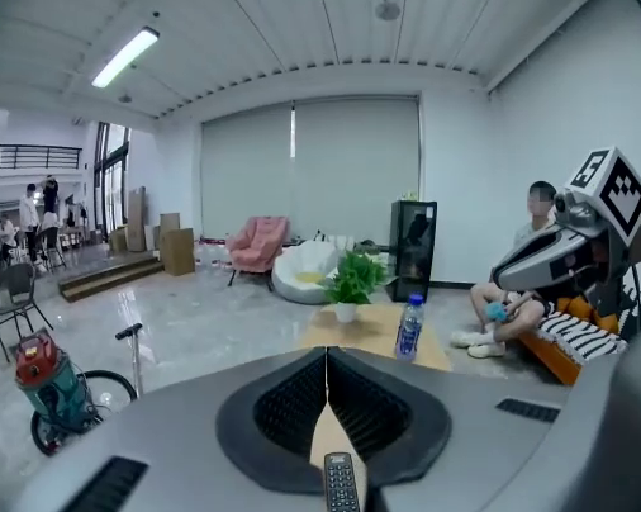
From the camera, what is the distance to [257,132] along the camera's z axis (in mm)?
2528

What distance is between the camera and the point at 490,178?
6.121ft

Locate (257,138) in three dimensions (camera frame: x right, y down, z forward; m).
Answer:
(-0.951, -1.772, 2.550)

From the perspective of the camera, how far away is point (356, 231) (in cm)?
254.4

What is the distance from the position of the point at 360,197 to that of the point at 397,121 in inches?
46.18

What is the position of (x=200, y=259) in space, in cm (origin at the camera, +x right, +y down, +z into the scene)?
(-184.5, 5.2, 268.1)

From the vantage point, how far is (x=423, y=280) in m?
1.85

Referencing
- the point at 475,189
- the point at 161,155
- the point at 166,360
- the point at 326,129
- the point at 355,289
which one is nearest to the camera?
the point at 355,289

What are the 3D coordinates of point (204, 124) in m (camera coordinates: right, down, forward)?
(-2.030, -2.289, 2.651)

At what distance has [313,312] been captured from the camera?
5.726 feet

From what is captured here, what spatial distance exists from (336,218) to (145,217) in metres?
3.73

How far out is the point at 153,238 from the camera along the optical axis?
118.66 inches

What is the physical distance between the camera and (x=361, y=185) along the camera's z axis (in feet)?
7.92

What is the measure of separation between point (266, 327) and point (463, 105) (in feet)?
11.25

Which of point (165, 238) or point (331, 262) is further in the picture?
point (165, 238)

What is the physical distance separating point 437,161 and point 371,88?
129.7 cm

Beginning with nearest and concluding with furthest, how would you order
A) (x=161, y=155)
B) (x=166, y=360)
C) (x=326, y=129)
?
1. (x=166, y=360)
2. (x=326, y=129)
3. (x=161, y=155)

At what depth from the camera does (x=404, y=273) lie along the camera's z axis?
186.7 centimetres

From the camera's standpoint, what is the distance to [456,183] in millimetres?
2001

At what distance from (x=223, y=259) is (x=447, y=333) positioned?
280.3 cm

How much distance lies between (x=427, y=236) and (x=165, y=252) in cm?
365.1

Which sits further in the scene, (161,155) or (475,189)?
(161,155)

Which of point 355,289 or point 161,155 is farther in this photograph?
point 161,155
